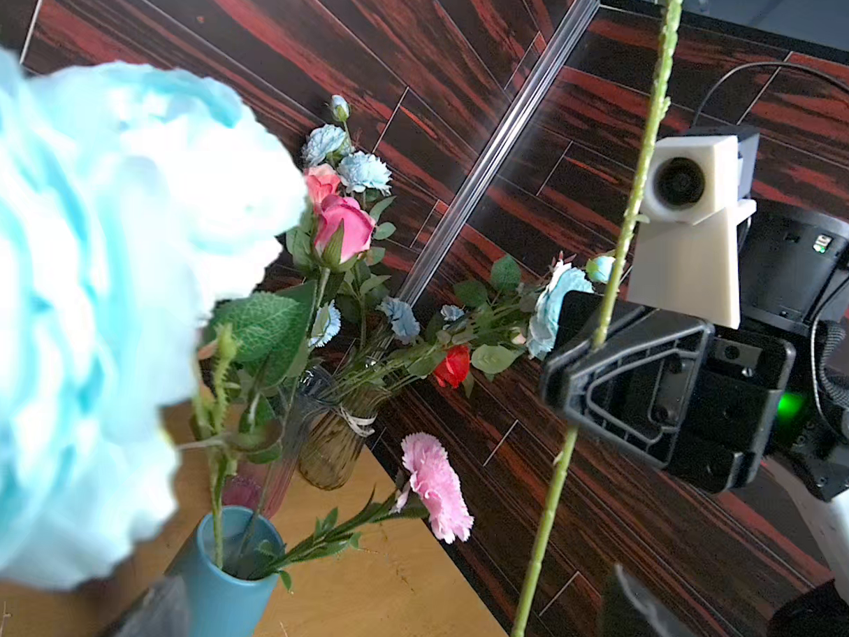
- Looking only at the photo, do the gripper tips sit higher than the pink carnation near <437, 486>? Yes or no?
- No.
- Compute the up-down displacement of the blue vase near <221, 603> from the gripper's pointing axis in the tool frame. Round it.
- In the eye-in-hand camera, the up/down gap between the gripper's aim and the blue vase near <221, 603> is 9in down.
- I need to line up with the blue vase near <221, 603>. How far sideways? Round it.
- The TCP must translate sideways to align with the blue vase near <221, 603>, by 4in left.
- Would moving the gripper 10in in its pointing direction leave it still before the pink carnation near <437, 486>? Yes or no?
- No
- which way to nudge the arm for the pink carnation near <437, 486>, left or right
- Relative to the end effector, the pink carnation near <437, 486> falls on the right.
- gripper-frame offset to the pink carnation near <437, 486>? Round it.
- In the end effector's own frame, reaching the pink carnation near <437, 486> takes a move of 1in right, 6in down and 7in forward.
